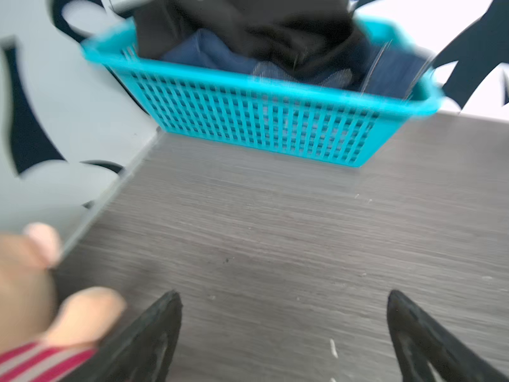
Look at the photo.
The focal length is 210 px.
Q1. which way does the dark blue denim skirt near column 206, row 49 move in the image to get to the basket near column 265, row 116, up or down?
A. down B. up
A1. A

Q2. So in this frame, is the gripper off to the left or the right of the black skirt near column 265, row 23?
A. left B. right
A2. B

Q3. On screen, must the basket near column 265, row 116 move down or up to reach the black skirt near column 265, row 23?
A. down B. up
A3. B

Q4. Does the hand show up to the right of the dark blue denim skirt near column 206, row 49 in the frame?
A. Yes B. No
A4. A

